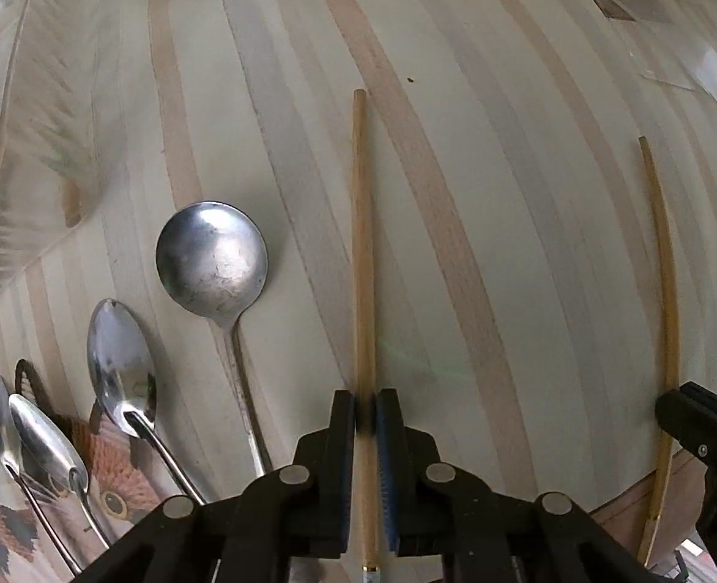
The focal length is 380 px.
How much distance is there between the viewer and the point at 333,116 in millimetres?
128

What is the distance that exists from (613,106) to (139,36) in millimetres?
229

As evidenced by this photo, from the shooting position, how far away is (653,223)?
0.126 m

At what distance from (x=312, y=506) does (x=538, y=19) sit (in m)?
0.209

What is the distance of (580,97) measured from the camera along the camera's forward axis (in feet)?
0.422

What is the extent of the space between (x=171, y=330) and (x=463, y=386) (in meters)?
0.107

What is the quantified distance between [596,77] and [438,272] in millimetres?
126

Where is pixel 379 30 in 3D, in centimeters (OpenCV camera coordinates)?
(0.8, -10.9, 13.0)

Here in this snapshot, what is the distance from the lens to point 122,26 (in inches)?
5.13

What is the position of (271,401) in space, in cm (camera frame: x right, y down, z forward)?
(-3.0, 3.8, 12.4)

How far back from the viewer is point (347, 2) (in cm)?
13.0

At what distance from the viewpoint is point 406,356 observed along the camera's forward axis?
0.125 metres

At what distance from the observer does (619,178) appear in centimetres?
12.7

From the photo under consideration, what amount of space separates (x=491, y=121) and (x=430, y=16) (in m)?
0.058

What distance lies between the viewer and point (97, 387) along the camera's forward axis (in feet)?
0.390

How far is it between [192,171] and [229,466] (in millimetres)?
112

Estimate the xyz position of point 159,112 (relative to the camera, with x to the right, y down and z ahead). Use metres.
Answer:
(-0.083, -0.075, 0.128)

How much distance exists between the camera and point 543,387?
0.405 feet
